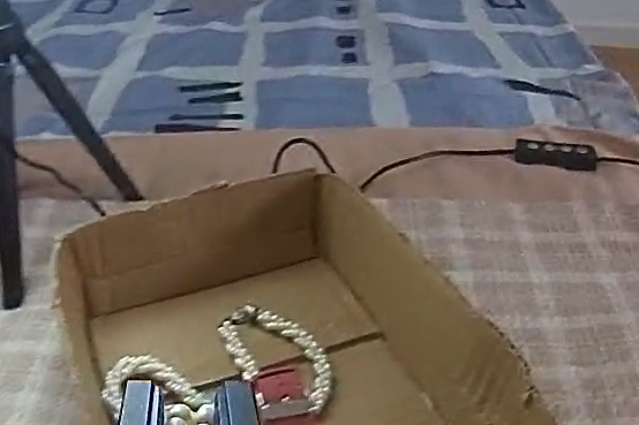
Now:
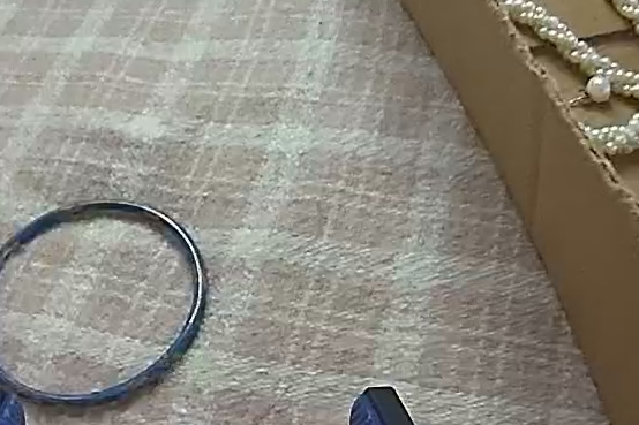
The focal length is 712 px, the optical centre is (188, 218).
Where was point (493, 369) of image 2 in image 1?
out of view
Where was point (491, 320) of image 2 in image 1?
out of view
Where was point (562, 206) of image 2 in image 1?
out of view
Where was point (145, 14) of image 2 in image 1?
out of view
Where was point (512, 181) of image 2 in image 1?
out of view
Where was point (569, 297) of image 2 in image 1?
out of view
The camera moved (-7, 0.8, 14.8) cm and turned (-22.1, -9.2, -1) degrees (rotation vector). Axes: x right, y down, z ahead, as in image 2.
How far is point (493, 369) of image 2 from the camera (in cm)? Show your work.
Match in image 1: out of view, so can't triangulate
Estimated depth ≈ 16.6 cm
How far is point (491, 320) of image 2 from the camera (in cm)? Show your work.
Match in image 1: out of view, so can't triangulate
Estimated depth ≈ 17.3 cm
